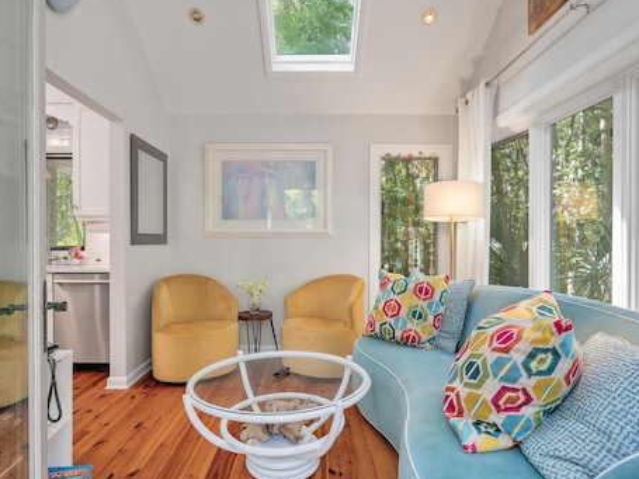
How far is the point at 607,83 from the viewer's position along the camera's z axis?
212 centimetres

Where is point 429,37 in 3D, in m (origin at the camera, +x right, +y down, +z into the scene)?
(0.88, -1.65, 3.16)

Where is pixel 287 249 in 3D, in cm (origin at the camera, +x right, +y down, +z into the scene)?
(-32, 10, 366)

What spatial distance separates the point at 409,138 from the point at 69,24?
2.80 m

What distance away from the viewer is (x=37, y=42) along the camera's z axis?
3.10 feet

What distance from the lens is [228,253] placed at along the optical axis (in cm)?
365

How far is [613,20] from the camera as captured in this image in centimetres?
187

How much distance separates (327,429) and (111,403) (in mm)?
1529

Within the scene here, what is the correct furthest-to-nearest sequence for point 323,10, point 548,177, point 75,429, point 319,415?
point 323,10 > point 548,177 > point 75,429 > point 319,415

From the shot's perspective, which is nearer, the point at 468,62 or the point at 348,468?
the point at 348,468

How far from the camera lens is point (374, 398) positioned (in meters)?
2.14

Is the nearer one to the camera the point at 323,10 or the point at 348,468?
the point at 348,468

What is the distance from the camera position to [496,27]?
3036 millimetres

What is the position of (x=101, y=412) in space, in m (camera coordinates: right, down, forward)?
(-1.43, 1.13, 2.40)

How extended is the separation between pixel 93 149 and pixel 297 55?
195 cm

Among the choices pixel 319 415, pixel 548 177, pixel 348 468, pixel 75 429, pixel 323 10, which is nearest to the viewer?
pixel 319 415

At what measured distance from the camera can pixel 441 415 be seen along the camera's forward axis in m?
1.38

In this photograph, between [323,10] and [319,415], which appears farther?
[323,10]

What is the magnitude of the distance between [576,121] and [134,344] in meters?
3.50

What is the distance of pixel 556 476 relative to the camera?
994 mm

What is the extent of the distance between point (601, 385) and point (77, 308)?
11.2 feet

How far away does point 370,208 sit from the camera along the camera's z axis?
3688mm

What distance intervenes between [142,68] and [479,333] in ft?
10.6
